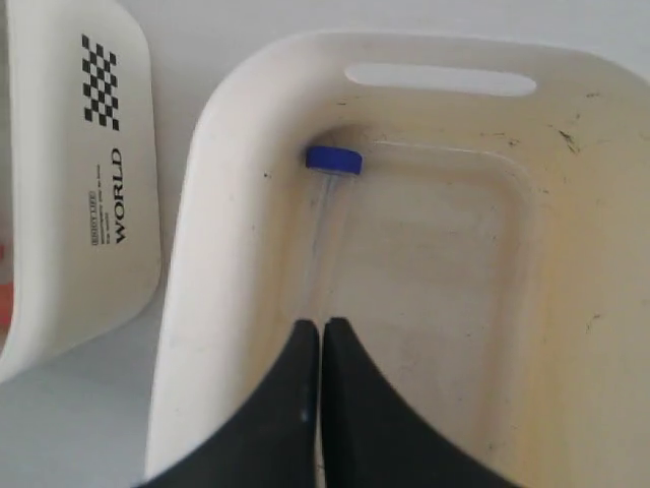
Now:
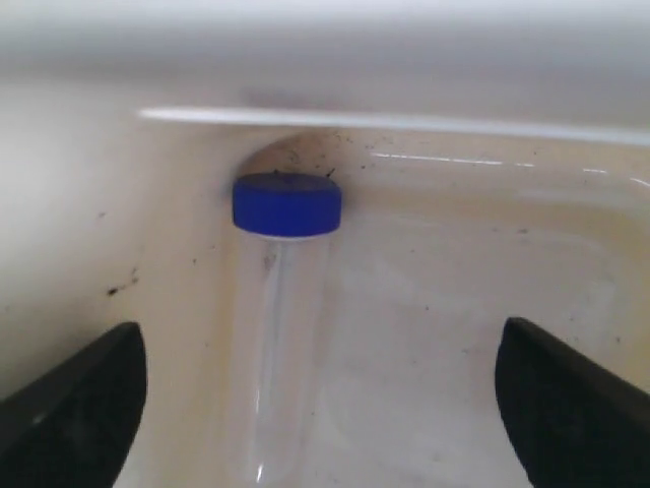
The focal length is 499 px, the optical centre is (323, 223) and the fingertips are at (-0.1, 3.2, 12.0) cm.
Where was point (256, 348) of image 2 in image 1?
[308, 238]
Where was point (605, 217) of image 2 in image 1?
[489, 175]
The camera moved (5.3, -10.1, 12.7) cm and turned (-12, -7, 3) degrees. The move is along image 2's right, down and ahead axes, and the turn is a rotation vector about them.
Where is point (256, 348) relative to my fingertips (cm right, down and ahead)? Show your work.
In image 1: (308, 238)
Lens distortion: small
Corrected for the turn = (308, 238) rotated by (12, 7, -3) degrees = (368, 131)
Shift in y = 131 - 348 = -217 px
Pixels from centre = 131 - 223 = -92 px
Depth = (focal length * move down - pixels from centre * move ahead) / shift = (499 * (-10.1) - (-92) * 12.7) / (-217) = (-5039.9 - (-1168.4)) / (-217) = -3871.5 / (-217) = 17.8 cm
Right of the camera = (x - centre x) * depth / focal length = (256 - 323) * 17.8 / 499 = -2.4 cm
Down from the camera = (y - centre y) * depth / focal length = (348 - 223) * 17.8 / 499 = 4.5 cm
From the fingertips = (right, down, depth) - fingertips = (-2.4, 4.5, 17.8) - (-0.1, 3.2, 12.0) = (-2.3, 1.3, 5.8) cm
Between the fingers? no
